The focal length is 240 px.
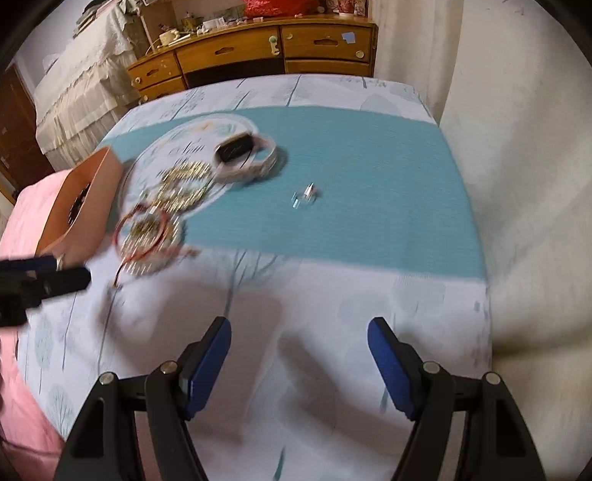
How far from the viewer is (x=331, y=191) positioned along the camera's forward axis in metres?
0.21

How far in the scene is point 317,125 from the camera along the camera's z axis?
0.867ft

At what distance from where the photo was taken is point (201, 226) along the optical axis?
203 mm

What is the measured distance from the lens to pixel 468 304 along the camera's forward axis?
0.475 feet

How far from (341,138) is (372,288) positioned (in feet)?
0.57

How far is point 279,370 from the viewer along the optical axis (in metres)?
0.14

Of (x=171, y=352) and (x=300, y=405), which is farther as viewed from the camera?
(x=171, y=352)

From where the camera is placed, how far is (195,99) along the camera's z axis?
36.0 centimetres

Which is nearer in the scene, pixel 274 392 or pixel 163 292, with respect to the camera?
pixel 274 392

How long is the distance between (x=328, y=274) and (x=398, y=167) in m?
0.14

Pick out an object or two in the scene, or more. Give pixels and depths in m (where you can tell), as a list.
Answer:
- pink open box (96, 186)
- pale wristband (245, 157): 0.244 m
- wooden dresser (260, 45)
- teal band (356, 178)

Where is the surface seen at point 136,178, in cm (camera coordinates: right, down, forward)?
(-21.8, -8.9, 25.9)

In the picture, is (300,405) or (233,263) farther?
(233,263)

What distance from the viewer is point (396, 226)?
0.18 m

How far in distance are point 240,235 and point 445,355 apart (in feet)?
0.62

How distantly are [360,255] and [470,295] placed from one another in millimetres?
102

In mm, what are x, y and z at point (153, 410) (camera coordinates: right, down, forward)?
(-44, 50, 46)

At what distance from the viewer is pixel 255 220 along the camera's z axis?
200mm
